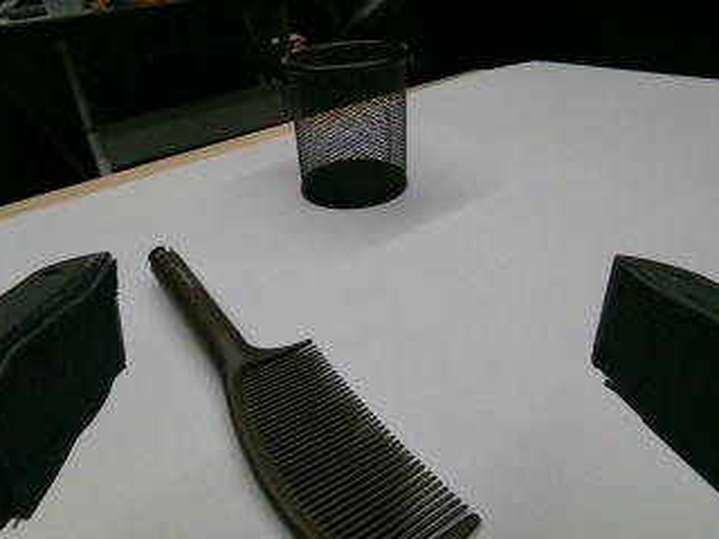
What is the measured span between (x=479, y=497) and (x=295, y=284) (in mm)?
151

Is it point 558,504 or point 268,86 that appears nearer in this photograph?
point 558,504

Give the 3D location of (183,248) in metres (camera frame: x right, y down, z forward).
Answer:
(-0.118, -0.014, 0.317)

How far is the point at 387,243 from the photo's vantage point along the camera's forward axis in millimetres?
310

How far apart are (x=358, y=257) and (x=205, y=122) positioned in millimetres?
1623

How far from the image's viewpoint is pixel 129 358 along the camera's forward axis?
22.9 centimetres

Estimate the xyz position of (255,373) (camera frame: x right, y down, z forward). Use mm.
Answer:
(-47, 47, 214)

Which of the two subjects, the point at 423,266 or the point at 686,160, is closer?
the point at 423,266

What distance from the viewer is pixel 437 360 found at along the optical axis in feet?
0.725

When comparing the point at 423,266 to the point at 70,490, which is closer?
the point at 70,490

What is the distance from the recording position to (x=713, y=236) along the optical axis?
298mm

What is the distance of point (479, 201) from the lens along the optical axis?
1.159ft

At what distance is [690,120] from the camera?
1.543 feet

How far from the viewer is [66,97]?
4.877 feet

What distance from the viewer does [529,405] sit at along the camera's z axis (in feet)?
0.652

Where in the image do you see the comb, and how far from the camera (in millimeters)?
(297, 414), 197 millimeters

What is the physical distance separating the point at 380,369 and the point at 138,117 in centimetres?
165.3

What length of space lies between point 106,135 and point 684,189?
1.629m
